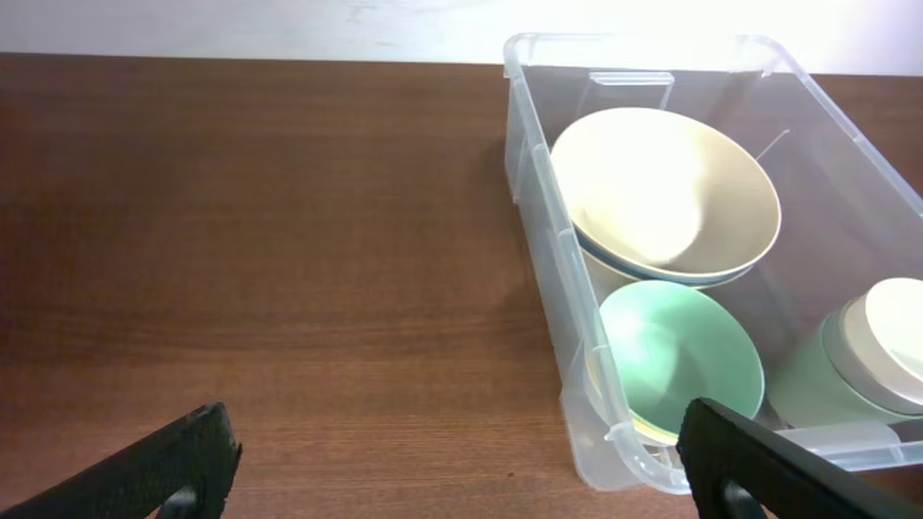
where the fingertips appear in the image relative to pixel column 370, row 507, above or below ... Above
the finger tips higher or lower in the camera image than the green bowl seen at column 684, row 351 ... Lower
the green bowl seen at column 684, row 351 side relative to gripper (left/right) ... Right
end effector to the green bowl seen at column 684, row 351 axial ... 23.2cm
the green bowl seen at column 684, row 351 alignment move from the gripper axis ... 17.7cm right, 15.5cm down
